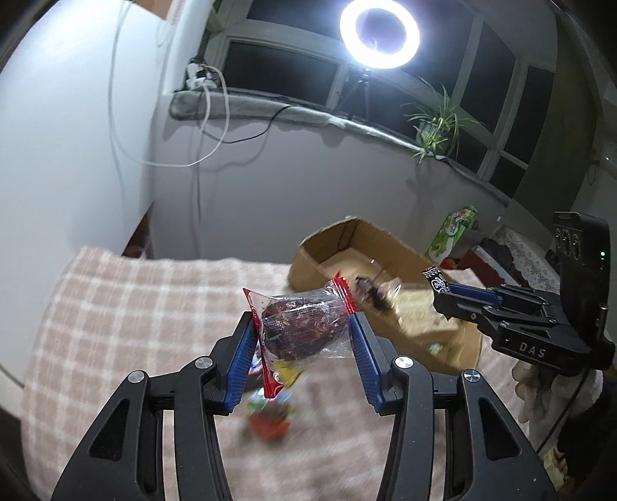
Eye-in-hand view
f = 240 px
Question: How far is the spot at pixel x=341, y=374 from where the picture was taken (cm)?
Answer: approximately 22.7 centimeters

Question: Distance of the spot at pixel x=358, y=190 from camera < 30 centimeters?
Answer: no

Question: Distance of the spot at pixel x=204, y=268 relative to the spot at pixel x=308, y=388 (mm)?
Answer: approximately 193 millimeters

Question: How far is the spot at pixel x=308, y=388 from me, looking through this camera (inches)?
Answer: approximately 8.1 inches

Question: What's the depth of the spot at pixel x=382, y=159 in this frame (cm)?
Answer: approximately 67.8 centimeters

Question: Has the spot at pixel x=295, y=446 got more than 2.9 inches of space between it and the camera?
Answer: yes

